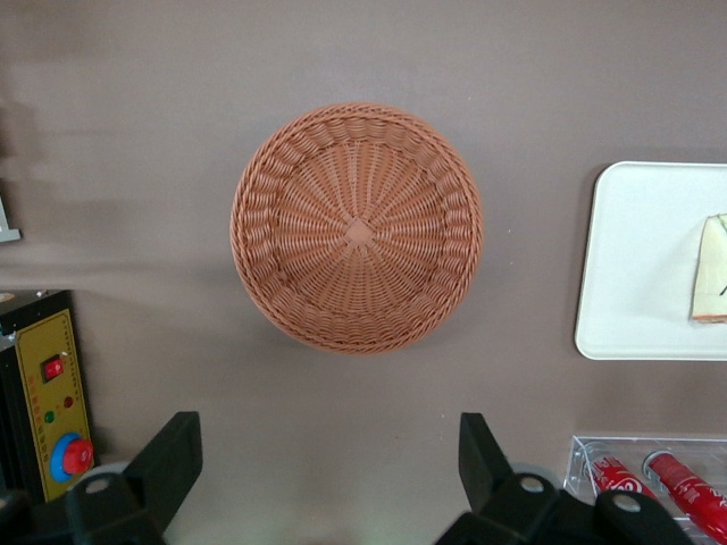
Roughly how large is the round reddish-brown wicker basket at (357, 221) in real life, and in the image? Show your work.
Real size ~ 28.9 cm
Edge pixels: (268, 140), (444, 317)
Apparent size = sqrt((444 - 268)**2 + (317 - 140)**2) = 250 px
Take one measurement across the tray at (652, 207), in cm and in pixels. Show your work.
Real size ~ 26.8 cm
Edge pixels: (650, 359), (652, 163)
Apparent size = sqrt((652 - 650)**2 + (359 - 163)**2) = 196 px
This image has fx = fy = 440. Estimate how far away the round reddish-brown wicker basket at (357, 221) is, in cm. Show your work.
Distance from the camera = focal length * real size / apparent size = 440 * 28.9 / 250 = 50.9 cm
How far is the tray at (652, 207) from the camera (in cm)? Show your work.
Distance from the camera = focal length * real size / apparent size = 440 * 26.8 / 196 = 60.2 cm
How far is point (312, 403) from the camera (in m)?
0.621
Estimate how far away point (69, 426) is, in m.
0.560
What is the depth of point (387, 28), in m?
0.518
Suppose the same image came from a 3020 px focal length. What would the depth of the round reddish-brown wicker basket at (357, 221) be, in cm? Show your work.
Distance from the camera = focal length * real size / apparent size = 3020 * 28.9 / 250 = 349.1 cm
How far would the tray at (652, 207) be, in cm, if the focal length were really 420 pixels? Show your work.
Distance from the camera = focal length * real size / apparent size = 420 * 26.8 / 196 = 57.4 cm
